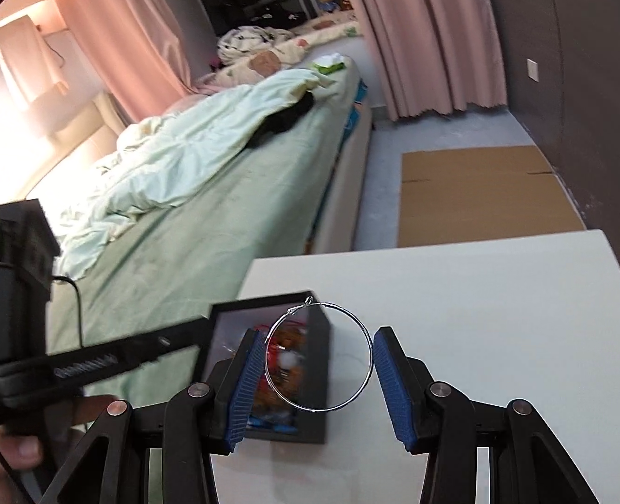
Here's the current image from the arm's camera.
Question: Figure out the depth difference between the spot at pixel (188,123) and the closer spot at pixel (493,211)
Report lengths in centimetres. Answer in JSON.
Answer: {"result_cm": 25.4}

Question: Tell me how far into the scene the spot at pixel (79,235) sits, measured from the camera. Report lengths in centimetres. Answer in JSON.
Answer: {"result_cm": 76.2}

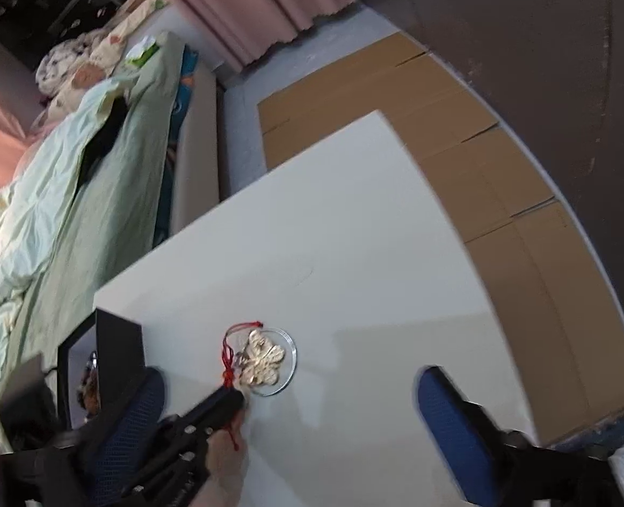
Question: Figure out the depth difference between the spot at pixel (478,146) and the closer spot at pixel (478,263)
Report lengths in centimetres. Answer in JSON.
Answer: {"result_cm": 10.5}

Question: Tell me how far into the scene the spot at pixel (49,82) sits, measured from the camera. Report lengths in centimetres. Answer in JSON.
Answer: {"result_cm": 127.5}

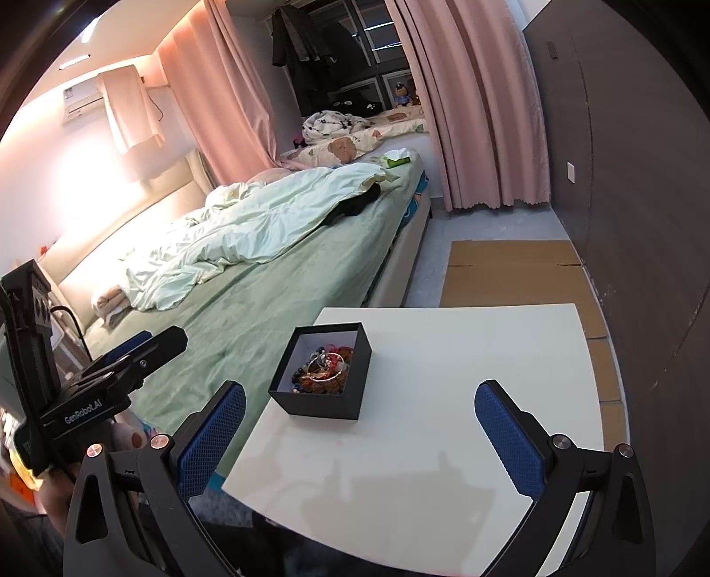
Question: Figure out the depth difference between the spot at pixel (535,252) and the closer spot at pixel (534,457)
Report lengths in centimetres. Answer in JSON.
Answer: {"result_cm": 105.4}

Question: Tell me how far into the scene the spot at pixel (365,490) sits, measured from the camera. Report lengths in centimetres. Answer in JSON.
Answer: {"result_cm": 24.2}

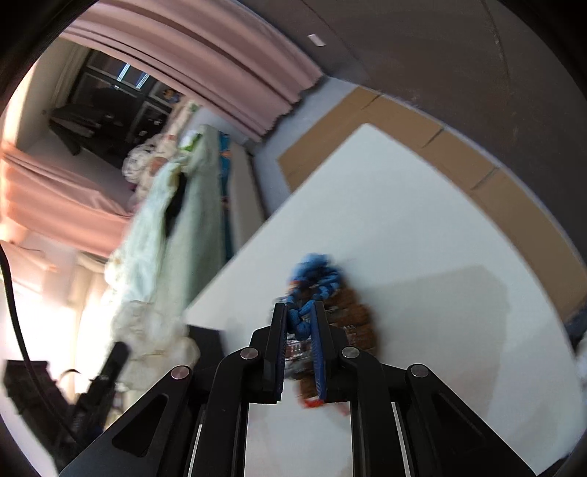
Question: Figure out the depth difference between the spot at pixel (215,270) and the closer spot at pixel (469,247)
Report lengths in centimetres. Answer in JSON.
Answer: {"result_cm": 43.2}

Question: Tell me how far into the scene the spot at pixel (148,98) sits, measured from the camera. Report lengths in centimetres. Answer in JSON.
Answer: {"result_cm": 161.8}

